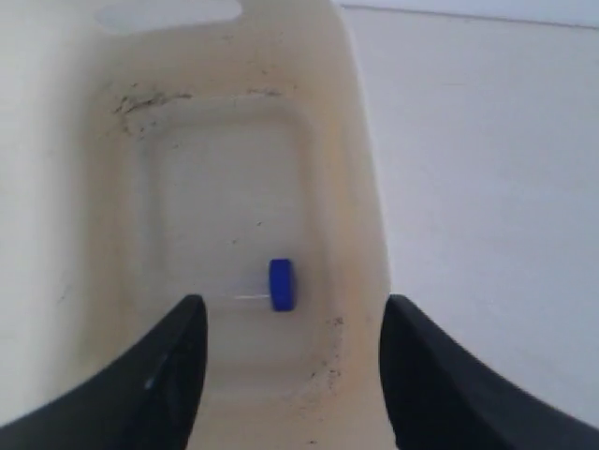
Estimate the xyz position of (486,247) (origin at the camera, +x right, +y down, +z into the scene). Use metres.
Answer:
(0.126, 0.027, 0.311)

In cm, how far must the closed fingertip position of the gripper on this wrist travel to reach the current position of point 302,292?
19.5

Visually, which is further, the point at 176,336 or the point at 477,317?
the point at 477,317

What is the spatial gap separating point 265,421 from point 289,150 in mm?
182

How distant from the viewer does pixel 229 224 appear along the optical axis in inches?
12.72

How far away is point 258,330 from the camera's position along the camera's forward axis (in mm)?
312

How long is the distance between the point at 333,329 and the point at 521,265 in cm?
13.2

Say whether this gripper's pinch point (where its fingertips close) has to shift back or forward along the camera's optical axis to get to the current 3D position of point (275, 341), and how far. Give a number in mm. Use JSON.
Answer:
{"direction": "forward", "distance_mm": 190}

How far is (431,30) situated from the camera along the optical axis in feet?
1.080

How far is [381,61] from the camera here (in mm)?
329

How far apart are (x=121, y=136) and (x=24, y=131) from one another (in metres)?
0.087

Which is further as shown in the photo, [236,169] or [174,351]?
[236,169]

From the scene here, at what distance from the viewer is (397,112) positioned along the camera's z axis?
0.323 metres

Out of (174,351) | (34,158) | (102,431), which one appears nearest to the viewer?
(102,431)

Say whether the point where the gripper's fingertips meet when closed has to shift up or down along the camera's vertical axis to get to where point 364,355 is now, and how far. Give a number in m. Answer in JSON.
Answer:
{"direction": "down", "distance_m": 0.066}

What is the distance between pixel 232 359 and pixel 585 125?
0.942ft

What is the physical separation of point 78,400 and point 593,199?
1.095ft

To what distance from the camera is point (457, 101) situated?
32.2 cm

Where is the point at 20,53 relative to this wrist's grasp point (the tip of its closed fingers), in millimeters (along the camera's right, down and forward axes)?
(-133, -105, 103)

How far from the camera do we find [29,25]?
0.219m

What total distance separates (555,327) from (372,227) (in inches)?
5.26

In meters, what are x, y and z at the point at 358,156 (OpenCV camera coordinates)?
(0.042, -0.035, 0.321)

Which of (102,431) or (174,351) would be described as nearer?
(102,431)

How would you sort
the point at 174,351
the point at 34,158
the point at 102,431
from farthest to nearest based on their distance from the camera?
the point at 34,158, the point at 174,351, the point at 102,431

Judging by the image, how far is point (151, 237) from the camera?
0.327 m

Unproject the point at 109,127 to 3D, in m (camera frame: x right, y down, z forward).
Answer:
(-0.129, -0.054, 0.316)

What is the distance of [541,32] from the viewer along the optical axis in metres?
0.327
